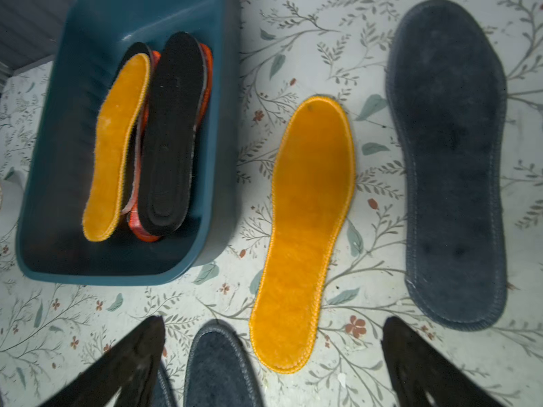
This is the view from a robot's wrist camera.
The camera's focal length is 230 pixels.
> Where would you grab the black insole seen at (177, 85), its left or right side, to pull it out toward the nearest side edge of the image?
left
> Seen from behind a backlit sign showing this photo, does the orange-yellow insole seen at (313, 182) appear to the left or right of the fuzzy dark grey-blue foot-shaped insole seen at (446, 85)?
right
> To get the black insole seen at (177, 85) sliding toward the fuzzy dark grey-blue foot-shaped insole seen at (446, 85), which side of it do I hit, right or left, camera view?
left
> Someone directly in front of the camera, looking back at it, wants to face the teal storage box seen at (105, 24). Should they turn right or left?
right
